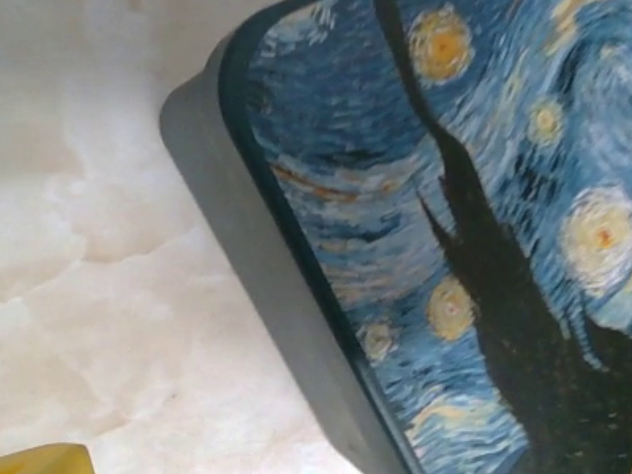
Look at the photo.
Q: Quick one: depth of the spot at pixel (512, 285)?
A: It's roughly 11.8 cm from the lens.
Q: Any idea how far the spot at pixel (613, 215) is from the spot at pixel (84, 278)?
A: It comes to 12.6 cm.
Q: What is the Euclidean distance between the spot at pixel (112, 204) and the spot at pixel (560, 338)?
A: The distance is about 11.2 cm.
